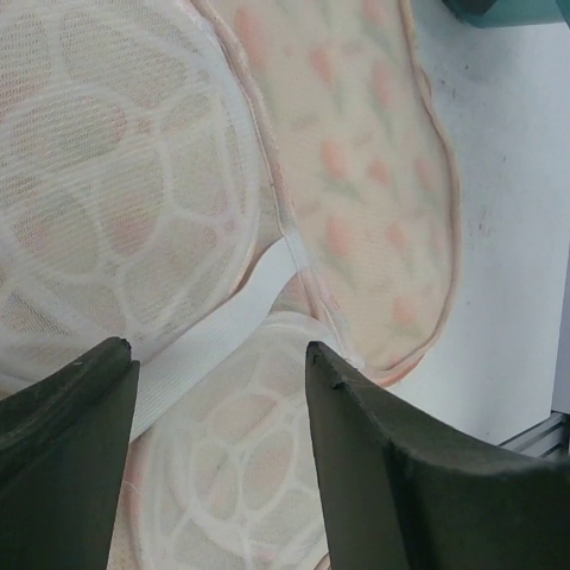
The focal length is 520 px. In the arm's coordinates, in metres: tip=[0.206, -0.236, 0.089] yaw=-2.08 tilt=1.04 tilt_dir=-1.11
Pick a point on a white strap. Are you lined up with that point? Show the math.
White strap: at (187, 361)
Where the gripper would land, going straight down: (86, 319)
Error right in the image ≈ 0.049 m
Error up in the image ≈ -0.024 m
Image right, in the arm's axes = (cos(yaw), sin(yaw)) = (cos(-2.08), sin(-2.08)) = (-0.487, -0.873)
Image up, in the arm's axes = (-sin(yaw), cos(yaw)) = (0.873, -0.487)
Move = error right × image right + error up × image up = 0.049 × (-0.487, -0.873) + (-0.024) × (0.873, -0.487) = (-0.045, -0.031) m
New position = tip + move = (0.206, -0.236) + (-0.045, -0.031) = (0.161, -0.267) m
Distance to move = √((-0.045)² + (-0.031)²) = 0.055 m
Lined up (within 0.02 m)? 0.055 ≥ 0.02, so no
